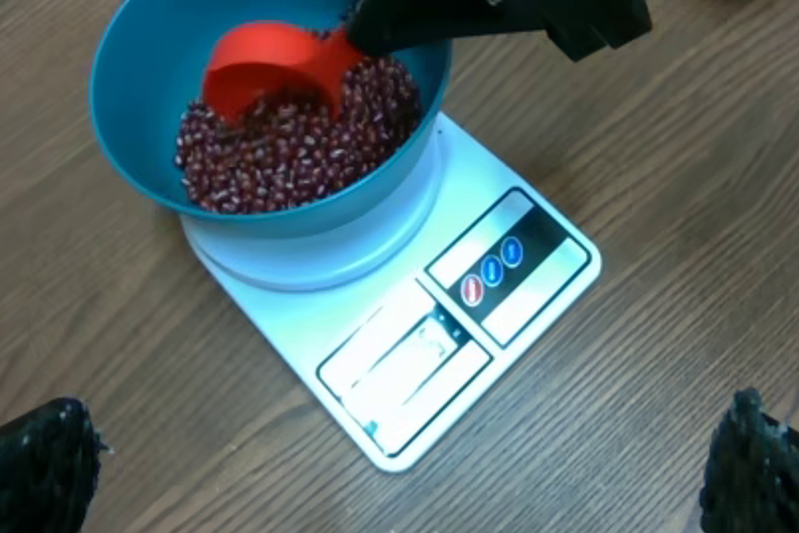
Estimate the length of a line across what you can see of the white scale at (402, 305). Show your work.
Real size ~ 15.1 cm
Edge pixels: (282, 355), (492, 154)
Size in the image = sqrt((492 - 282)**2 + (355 - 154)**2) = 291 px
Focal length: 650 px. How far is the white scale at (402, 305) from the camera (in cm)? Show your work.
Depth = focal length * real size / size in the image = 650 * 15.1 / 291 = 33.7 cm
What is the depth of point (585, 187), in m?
0.36
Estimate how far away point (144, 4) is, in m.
0.32
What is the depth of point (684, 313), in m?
0.33
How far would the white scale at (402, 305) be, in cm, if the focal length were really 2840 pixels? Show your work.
Depth = focal length * real size / size in the image = 2840 * 15.1 / 291 = 147.4 cm
